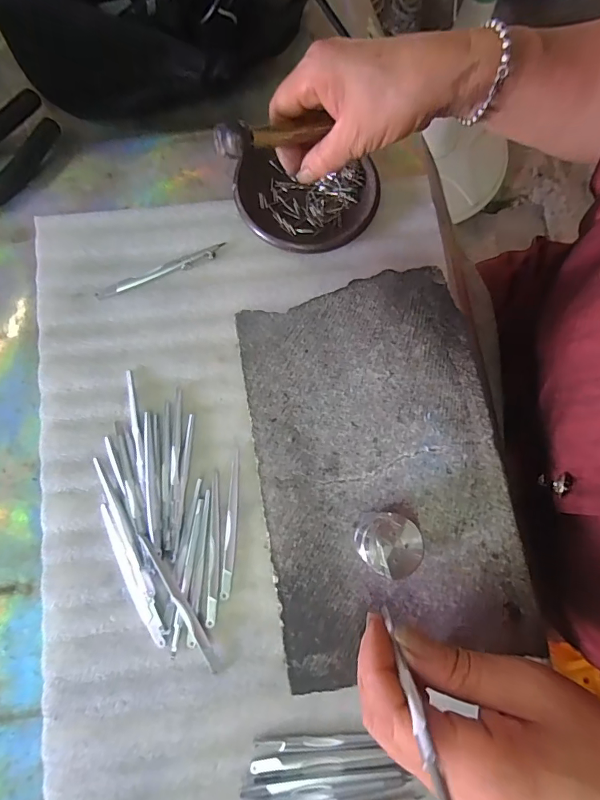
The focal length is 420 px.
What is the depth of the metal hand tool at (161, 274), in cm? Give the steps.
Edge pixels: (95, 295), (224, 246)
Actual size across the view ≈ 10.9 cm
Size in the image = sqrt((224 - 95)^2 + (295 - 246)^2) = 138 px
Depth = focal length * actual size / size in the image = 420 * 10.9 / 138 = 33.2 cm
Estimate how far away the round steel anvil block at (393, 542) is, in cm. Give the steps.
Edge pixels: (355, 546), (424, 546)
Actual size across the view ≈ 3.9 cm
Size in the image = 424 - 355 = 69 px
Depth = focal length * actual size / size in the image = 420 * 3.9 / 69 = 23.7 cm
